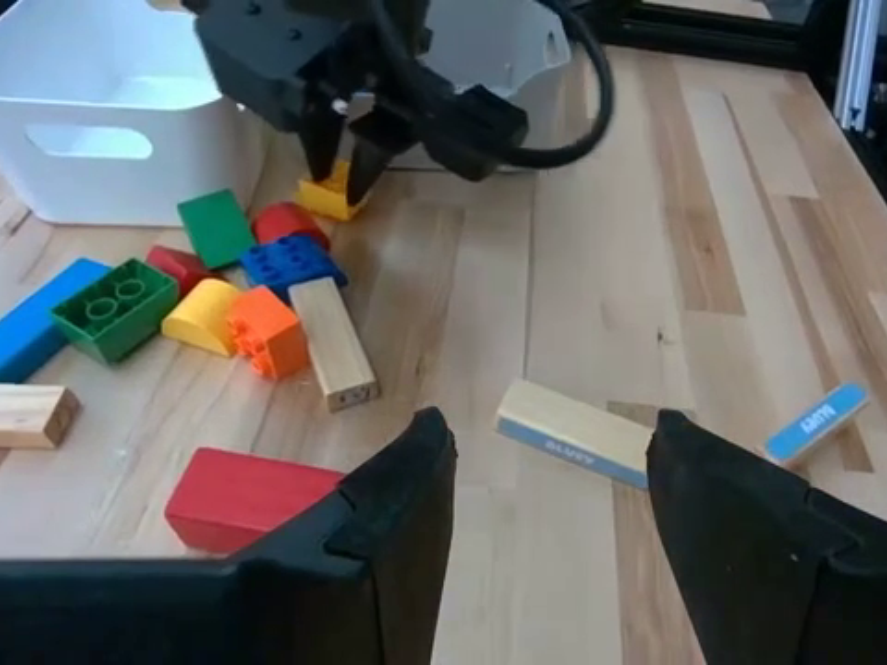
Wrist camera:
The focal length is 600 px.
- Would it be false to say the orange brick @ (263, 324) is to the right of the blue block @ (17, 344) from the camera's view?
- No.
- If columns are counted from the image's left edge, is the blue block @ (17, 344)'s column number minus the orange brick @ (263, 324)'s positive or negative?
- Negative.
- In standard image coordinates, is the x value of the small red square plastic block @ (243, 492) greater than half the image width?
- No.
